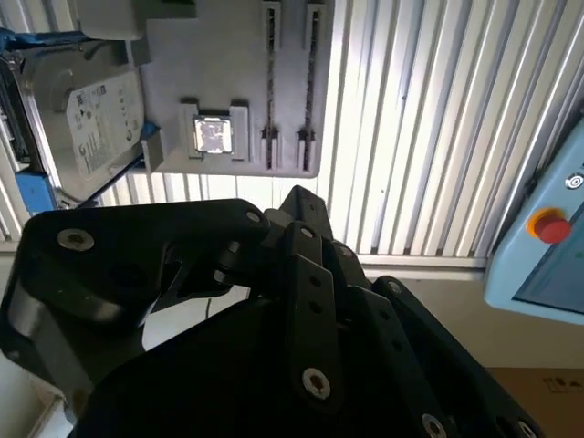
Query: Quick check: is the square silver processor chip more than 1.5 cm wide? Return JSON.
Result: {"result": true}
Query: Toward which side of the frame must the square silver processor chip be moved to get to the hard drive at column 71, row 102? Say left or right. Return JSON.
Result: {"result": "left"}
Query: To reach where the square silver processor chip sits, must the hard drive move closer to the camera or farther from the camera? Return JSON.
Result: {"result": "farther"}
